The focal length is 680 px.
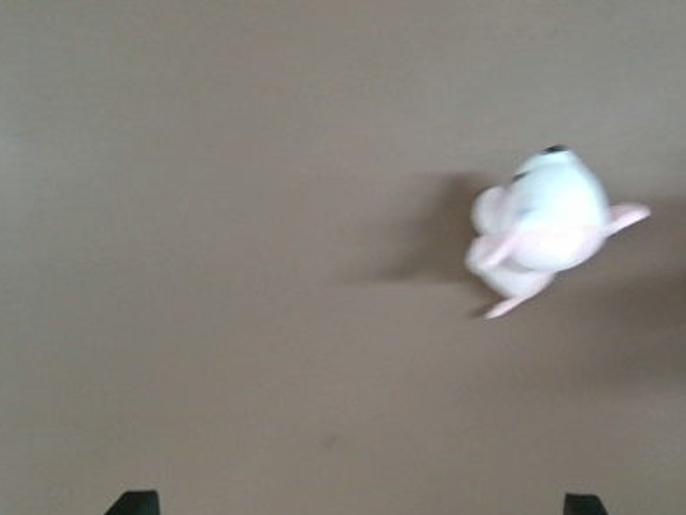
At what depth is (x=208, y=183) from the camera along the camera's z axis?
2.290ft

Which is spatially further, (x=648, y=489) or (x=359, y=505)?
(x=648, y=489)

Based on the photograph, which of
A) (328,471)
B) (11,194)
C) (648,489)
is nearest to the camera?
(11,194)

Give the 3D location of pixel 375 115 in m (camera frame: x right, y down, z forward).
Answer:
(0.035, -0.148, 0.717)

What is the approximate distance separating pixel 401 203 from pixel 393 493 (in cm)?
32.2

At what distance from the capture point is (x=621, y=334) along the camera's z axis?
0.778 metres

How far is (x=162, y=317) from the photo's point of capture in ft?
2.300

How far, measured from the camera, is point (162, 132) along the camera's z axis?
688mm

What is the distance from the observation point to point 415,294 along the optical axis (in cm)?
73.7

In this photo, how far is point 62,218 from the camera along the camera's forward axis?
0.681m

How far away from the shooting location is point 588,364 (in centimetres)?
77.4

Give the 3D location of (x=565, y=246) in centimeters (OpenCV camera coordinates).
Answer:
(20.0, -0.9, 59.6)

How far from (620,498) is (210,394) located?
0.503 m

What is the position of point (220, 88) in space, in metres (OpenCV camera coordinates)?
(-0.119, -0.167, 0.693)

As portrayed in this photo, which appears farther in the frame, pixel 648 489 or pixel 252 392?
pixel 648 489

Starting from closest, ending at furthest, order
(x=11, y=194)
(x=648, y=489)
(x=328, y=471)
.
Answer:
1. (x=11, y=194)
2. (x=328, y=471)
3. (x=648, y=489)

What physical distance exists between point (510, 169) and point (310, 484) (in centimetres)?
40.7

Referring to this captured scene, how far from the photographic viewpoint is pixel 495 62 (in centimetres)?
73.2

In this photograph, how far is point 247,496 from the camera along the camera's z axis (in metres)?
0.726

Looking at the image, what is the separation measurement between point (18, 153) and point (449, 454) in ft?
1.765

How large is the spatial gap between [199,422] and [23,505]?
0.609 feet

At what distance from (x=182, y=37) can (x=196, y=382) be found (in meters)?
0.343
